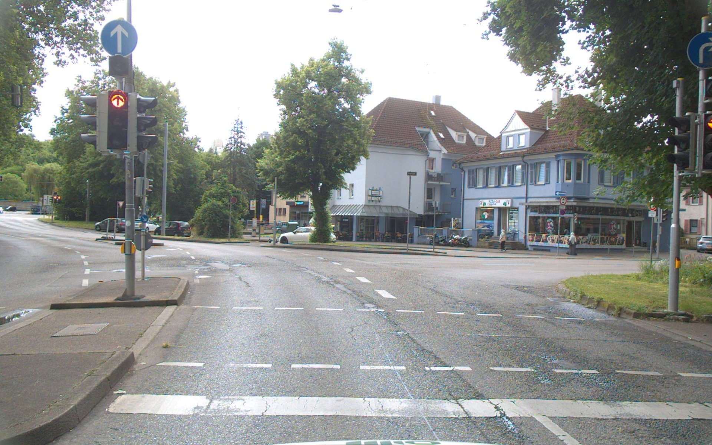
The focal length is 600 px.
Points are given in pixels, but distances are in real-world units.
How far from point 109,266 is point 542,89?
47.6ft

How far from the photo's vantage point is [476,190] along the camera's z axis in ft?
175

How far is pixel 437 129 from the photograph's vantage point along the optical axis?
62.8 m

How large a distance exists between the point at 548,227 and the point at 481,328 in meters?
38.7

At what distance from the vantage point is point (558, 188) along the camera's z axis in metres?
44.6

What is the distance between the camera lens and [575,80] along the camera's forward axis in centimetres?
1696

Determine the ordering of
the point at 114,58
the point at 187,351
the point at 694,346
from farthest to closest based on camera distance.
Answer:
the point at 114,58 > the point at 694,346 > the point at 187,351

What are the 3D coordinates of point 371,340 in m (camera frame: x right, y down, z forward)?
(0.12, 1.49, 7.72)

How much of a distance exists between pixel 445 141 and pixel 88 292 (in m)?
52.7

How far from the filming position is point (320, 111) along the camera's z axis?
33.5m

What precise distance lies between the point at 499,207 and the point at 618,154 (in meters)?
36.0

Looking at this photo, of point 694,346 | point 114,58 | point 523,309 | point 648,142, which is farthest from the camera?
point 648,142

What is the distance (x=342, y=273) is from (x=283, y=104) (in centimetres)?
1944

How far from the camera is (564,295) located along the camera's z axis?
14134 mm

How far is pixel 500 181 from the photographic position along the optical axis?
50784 mm

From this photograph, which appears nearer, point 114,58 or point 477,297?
point 114,58

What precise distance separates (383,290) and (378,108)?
5164cm

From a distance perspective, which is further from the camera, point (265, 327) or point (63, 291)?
point (63, 291)

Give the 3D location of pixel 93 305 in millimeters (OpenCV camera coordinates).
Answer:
(-4503, 1383, 10058)

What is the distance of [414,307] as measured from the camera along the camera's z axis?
35.6ft

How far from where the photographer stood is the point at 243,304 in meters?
10.7

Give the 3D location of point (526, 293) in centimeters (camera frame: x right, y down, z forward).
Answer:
(392, 169, 1426)

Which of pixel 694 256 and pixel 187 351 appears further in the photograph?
pixel 694 256
